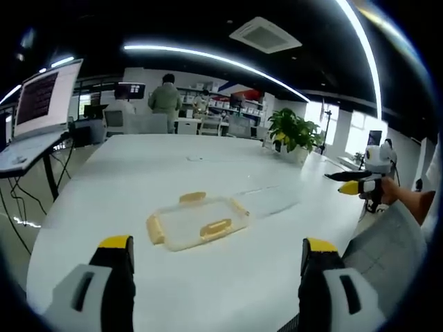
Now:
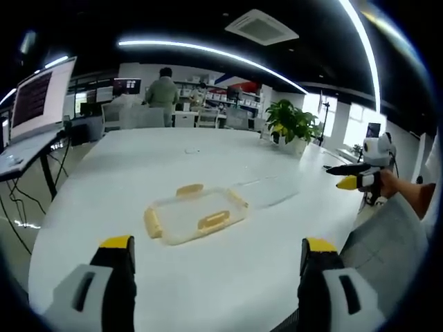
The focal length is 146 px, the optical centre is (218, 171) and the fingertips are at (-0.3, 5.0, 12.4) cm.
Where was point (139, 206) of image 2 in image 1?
[142, 212]
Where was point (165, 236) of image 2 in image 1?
[167, 243]
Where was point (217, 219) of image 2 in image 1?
[219, 227]
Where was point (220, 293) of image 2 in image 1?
[220, 298]
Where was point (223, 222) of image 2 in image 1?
[225, 230]
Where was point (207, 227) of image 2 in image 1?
[209, 235]
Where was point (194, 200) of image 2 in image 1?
[196, 208]
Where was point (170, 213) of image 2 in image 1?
[172, 220]
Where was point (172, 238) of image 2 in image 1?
[174, 244]
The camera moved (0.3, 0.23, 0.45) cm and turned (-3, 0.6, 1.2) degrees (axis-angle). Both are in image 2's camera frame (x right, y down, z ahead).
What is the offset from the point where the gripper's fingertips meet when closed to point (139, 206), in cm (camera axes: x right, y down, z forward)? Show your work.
Match in image 1: (142, 212)
Lens distortion: too large to triangulate
Depth by eye ≈ 25.8 cm
Right of the camera ≈ -16.0 cm
Down from the camera ≈ 7.1 cm
From the fingertips = (right, down, depth) - fingertips = (-16.0, 7.1, 25.8) - (-0.3, 5.0, 12.4) = (-15.7, 2.1, 13.4) cm
If I closed now, would that point be between the fingertips? no
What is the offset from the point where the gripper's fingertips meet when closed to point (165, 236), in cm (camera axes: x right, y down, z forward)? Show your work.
Match in image 1: (167, 243)
Lens distortion: too large to triangulate
Depth by eye ≈ 20.7 cm
Right of the camera ≈ -8.6 cm
Down from the camera ≈ 10.5 cm
From the fingertips = (right, down, depth) - fingertips = (-8.6, 10.5, 20.7) - (-0.3, 5.0, 12.4) = (-8.3, 5.5, 8.3) cm
If I closed now, would that point be between the fingertips? no
